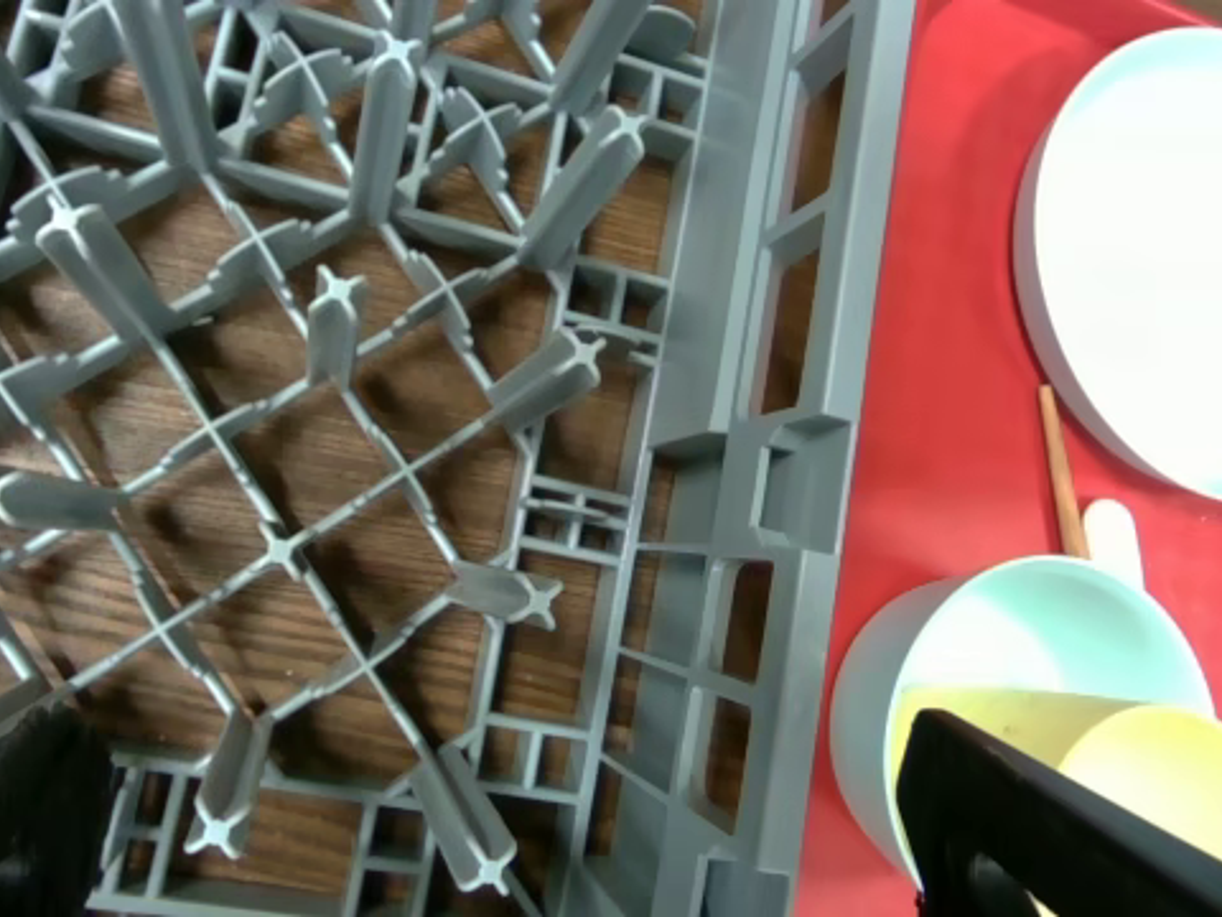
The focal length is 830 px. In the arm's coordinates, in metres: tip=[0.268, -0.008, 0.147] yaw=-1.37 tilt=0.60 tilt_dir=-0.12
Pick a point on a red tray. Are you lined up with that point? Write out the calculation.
Red tray: pixel (948, 505)
Spot straight below the gripper: (395, 635)
Error right in the image ≈ 0.198 m
Error up in the image ≈ 0.041 m
Image right, in the arm's axes = (cos(yaw), sin(yaw)) = (cos(-1.37), sin(-1.37)) = (0.199, -0.980)
Image up, in the arm's axes = (-sin(yaw), cos(yaw)) = (0.980, 0.199)
Move = error right × image right + error up × image up = 0.198 × (0.199, -0.980) + 0.041 × (0.980, 0.199) = (0.080, -0.186) m
Target = tip + move = (0.268, -0.008) + (0.080, -0.186) = (0.348, -0.194) m
Distance to move = √(0.080² + (-0.186)²) = 0.202 m
Lined up (within 0.02 m)? 0.202 ≥ 0.02, so no
